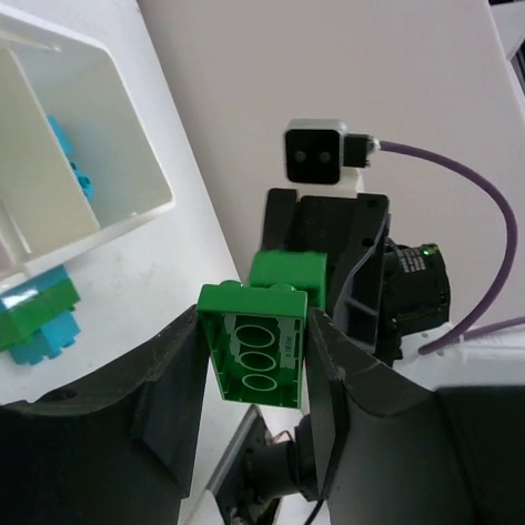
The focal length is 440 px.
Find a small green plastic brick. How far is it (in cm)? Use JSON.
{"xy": [303, 271], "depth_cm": 21.2}
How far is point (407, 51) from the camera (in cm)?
71.4
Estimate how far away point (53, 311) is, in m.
0.286
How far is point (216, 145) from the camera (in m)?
0.797
